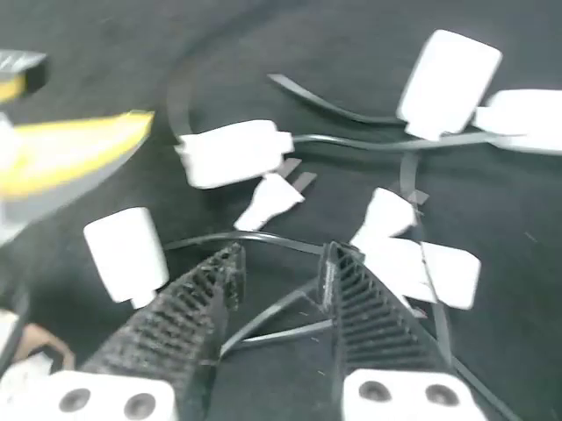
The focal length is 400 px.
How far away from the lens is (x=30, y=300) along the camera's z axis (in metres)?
0.249

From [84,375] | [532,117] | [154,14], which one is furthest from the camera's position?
[154,14]

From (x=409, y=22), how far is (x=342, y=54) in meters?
0.044

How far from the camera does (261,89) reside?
24.1 cm

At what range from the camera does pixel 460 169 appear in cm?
23.6

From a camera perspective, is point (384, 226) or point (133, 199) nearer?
point (384, 226)

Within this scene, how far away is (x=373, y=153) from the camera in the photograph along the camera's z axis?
238mm

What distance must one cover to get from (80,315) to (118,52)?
6.43 inches

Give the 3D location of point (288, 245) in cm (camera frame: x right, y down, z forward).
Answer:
(0.8, 2.4, 24.0)

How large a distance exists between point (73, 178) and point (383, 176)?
16.6 cm

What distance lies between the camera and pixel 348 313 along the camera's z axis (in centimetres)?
9.9

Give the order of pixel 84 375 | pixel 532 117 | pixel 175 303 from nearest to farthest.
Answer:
pixel 84 375 < pixel 175 303 < pixel 532 117

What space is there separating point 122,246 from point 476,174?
20.9 cm

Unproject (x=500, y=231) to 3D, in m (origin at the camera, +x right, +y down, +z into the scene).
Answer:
(0.132, 0.015, 0.235)

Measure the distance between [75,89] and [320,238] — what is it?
17.6 cm

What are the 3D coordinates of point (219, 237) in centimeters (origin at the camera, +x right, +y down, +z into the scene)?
(-3.4, 2.0, 24.1)

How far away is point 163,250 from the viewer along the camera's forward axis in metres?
0.243

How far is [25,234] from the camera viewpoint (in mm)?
249

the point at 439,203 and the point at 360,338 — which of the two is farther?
the point at 439,203

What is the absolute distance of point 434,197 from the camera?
23.7 cm

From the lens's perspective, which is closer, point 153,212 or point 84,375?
point 84,375

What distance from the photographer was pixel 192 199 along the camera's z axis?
0.243 metres

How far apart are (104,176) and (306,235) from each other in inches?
4.90
